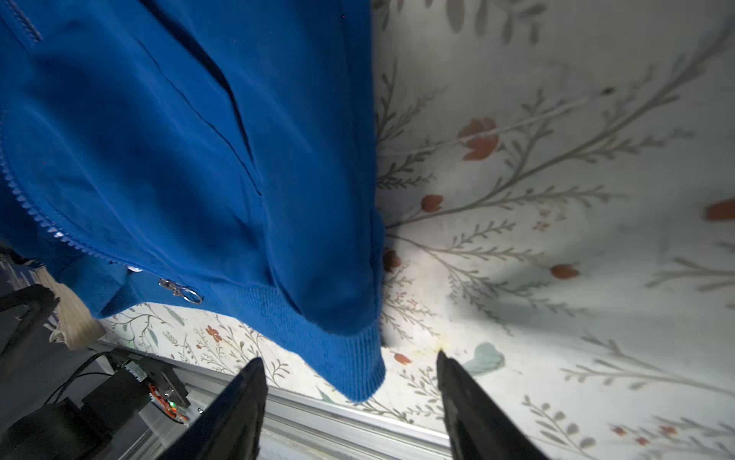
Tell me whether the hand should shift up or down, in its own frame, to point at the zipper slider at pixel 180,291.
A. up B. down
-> B
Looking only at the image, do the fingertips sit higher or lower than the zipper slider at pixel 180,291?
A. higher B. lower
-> B
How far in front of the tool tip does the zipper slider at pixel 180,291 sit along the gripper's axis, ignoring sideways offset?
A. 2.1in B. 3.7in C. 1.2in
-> B
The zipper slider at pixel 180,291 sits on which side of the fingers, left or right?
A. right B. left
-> B
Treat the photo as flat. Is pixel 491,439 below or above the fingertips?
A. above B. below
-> B
